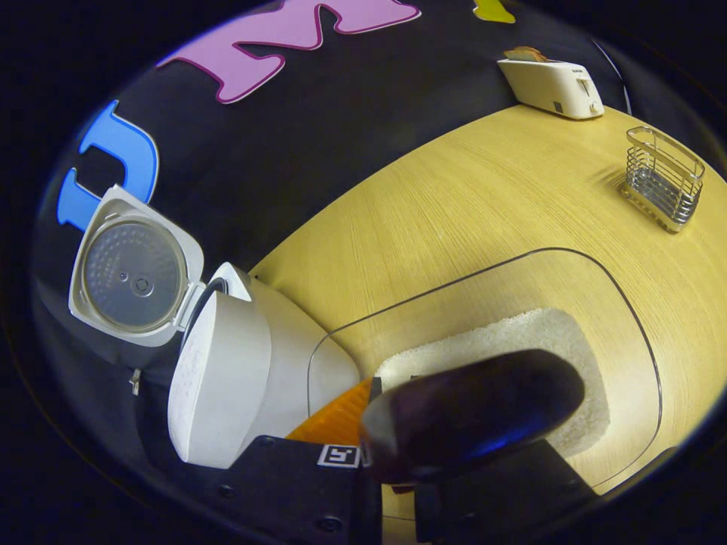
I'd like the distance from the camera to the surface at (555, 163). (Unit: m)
about 0.248m
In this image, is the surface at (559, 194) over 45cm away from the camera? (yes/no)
no
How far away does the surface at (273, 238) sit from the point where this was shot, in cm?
about 55.3cm
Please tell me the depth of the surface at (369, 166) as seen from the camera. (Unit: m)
about 0.462m
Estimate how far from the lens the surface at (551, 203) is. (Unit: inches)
about 9.1in
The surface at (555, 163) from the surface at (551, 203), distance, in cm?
about 10.5cm
